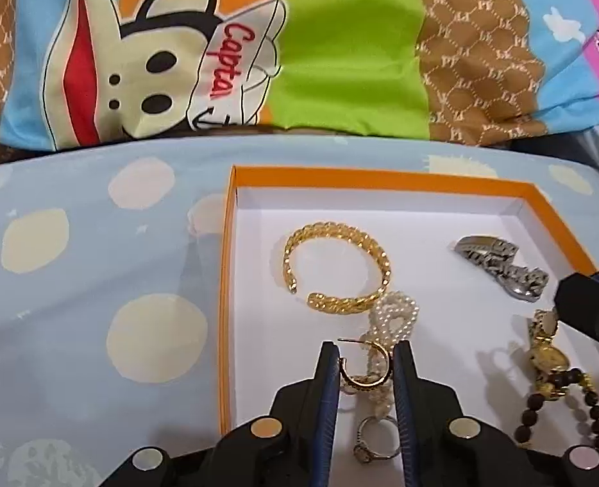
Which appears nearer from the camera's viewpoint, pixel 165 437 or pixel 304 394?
pixel 304 394

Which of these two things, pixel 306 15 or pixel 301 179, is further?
pixel 306 15

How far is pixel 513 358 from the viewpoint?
0.174 meters

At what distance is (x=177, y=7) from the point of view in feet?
0.889

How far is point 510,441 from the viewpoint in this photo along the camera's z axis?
64 mm

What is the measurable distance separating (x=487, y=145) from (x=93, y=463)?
0.407 m

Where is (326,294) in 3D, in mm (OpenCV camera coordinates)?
(13, 25, 196)

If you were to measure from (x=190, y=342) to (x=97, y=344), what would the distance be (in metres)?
0.046

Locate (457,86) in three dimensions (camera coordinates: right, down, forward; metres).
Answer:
(0.151, -0.157, 0.345)

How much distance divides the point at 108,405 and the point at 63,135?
0.248m

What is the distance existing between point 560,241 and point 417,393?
191 millimetres

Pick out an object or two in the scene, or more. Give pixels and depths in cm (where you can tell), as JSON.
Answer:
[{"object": "gold hoop earring", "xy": [360, 383]}, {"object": "pearl strand", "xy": [397, 311]}, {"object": "orange box", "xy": [227, 282], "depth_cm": 17.2}, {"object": "soft bed", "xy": [44, 314], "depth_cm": 17.1}]

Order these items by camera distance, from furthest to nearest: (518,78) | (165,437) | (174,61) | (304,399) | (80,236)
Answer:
1. (518,78)
2. (174,61)
3. (80,236)
4. (165,437)
5. (304,399)

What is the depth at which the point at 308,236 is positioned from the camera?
22.1 centimetres

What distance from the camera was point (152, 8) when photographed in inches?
10.36

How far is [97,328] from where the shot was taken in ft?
0.557

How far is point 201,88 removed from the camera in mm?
311

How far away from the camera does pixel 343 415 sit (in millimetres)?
151
